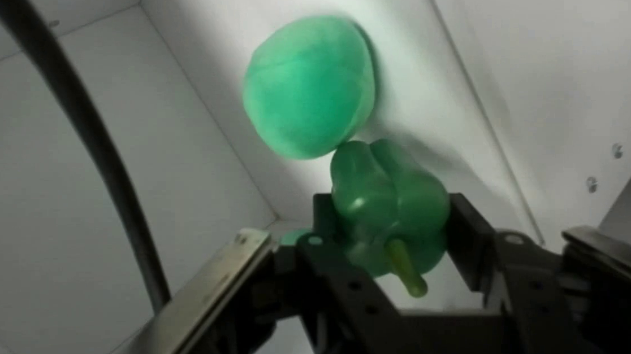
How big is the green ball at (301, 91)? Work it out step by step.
True span ≈ 6.2 cm
Endpoints: (249, 117), (370, 57)
Span in the image = sqrt((370 - 249)^2 + (117 - 57)^2) = 135 px
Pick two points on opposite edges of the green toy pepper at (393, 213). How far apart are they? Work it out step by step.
True span ≈ 4.6 cm
Endpoints: (333, 184), (444, 239)
Span in the image = sqrt((444 - 333)^2 + (239 - 184)^2) = 124 px
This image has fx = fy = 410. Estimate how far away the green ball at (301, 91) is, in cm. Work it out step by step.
Depth = focal length * true span / span in the image = 410 * 6.2 / 135 = 18.8 cm
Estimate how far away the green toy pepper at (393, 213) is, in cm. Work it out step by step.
Depth = focal length * true span / span in the image = 410 * 4.6 / 124 = 15.2 cm
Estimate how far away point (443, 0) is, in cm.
16.0
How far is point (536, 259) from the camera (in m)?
0.117
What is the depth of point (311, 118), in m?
0.179
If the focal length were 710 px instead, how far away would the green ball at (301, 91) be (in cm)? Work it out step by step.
Depth = focal length * true span / span in the image = 710 * 6.2 / 135 = 32.6 cm
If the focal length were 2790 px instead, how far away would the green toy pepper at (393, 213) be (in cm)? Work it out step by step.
Depth = focal length * true span / span in the image = 2790 * 4.6 / 124 = 103.5 cm
